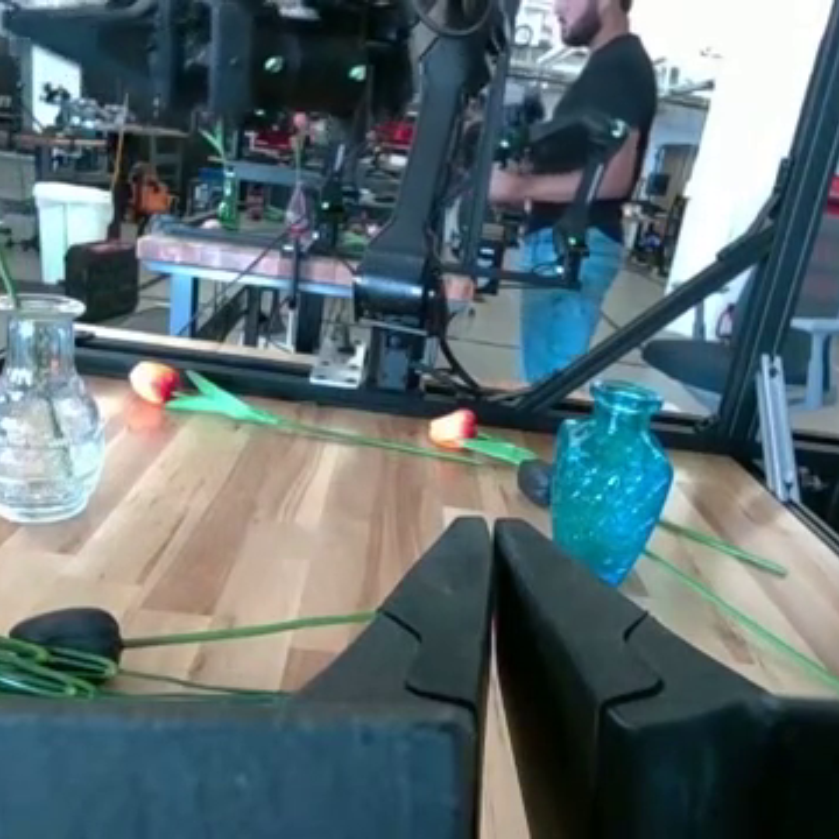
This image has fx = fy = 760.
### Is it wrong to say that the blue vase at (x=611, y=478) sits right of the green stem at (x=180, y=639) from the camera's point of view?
No

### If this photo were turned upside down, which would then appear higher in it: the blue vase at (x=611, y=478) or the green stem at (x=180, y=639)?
The green stem

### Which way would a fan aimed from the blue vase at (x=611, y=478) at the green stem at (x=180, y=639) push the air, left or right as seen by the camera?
Left

